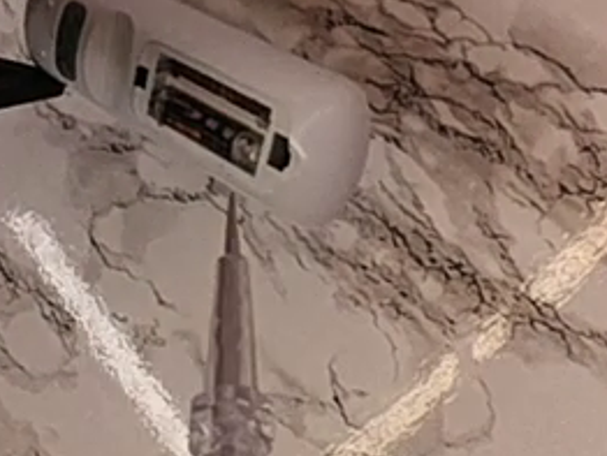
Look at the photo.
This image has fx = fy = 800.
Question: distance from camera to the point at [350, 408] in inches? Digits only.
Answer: 12.4

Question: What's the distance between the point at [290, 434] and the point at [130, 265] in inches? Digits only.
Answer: 4.0

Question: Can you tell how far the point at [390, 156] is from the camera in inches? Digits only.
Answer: 12.7

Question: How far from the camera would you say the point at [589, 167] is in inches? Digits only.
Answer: 11.8

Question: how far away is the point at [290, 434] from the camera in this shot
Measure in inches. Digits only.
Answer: 12.6

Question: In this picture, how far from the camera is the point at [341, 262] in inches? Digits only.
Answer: 12.7

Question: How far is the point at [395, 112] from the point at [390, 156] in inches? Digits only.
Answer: 0.7

